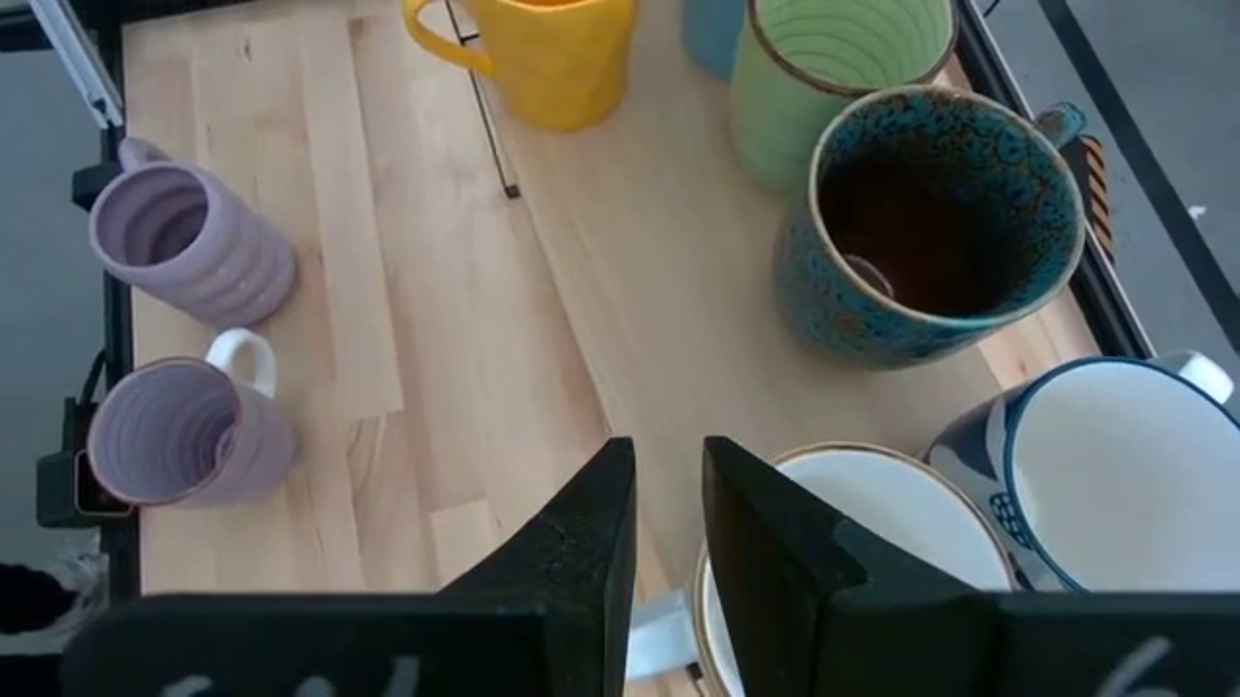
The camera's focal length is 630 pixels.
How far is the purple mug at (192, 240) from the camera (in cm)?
41.7
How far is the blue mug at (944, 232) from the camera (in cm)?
21.9
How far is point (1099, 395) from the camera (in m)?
0.211
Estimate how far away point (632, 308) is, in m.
0.332
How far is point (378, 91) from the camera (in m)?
0.543
